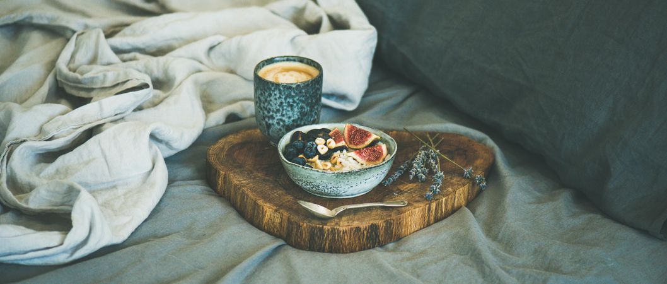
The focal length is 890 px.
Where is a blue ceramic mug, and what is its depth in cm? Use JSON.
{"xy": [287, 94], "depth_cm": 114.9}
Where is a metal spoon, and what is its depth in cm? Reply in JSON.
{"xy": [338, 209], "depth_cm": 104.7}
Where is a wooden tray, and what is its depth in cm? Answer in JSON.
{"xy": [352, 227], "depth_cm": 102.9}
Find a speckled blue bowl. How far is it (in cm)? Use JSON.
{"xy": [340, 178], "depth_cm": 105.0}
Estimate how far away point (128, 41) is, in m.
1.378
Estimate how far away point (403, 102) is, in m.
1.401
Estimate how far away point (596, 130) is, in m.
1.105
